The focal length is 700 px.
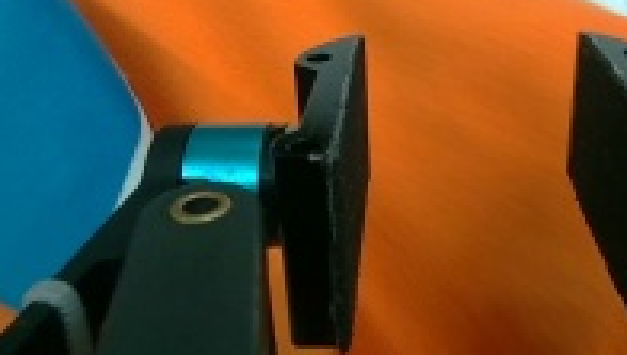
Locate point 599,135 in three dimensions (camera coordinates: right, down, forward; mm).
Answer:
(44, -6, 101)

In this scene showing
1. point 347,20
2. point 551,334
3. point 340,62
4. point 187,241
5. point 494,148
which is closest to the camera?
point 187,241

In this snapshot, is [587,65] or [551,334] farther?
[551,334]

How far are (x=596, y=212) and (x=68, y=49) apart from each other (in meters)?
0.143

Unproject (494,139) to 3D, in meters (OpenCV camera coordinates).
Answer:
(0.043, -0.009, 0.161)

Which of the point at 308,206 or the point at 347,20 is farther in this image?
the point at 347,20

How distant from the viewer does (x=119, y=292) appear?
0.065 metres

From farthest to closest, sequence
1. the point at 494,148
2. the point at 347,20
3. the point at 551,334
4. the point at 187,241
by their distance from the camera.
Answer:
the point at 347,20
the point at 494,148
the point at 551,334
the point at 187,241

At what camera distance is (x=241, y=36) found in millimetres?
195

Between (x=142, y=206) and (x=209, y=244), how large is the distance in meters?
0.018

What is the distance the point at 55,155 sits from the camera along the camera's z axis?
0.633 feet

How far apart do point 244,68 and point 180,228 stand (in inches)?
4.85

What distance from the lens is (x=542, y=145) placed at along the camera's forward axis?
0.512 ft

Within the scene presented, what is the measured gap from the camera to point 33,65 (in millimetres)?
190

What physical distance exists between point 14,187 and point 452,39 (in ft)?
0.394

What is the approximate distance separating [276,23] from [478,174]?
0.240ft

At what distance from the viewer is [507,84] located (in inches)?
6.44

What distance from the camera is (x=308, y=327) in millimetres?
92

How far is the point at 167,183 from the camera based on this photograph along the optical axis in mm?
86

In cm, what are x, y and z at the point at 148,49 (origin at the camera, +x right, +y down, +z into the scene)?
(-4.4, -3.5, 19.5)

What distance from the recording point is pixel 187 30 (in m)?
0.196

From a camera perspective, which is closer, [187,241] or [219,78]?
[187,241]

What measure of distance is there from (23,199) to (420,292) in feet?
0.355
